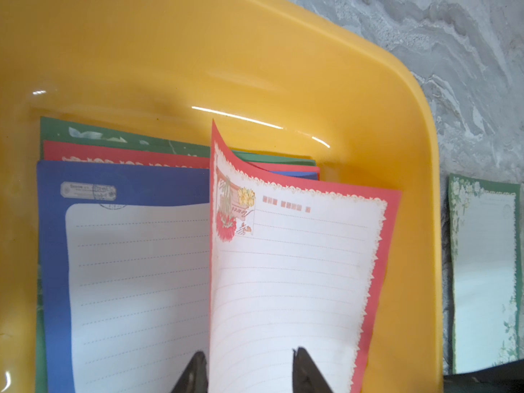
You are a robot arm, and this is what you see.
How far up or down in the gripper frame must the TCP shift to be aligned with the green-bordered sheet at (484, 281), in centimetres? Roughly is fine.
down: 11 cm
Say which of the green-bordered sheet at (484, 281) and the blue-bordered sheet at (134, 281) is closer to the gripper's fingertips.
the blue-bordered sheet
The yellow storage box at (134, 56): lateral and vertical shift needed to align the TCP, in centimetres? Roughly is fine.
left: 6 cm; up: 10 cm
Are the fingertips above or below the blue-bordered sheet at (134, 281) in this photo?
below
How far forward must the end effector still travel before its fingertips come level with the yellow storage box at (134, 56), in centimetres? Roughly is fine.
8 cm
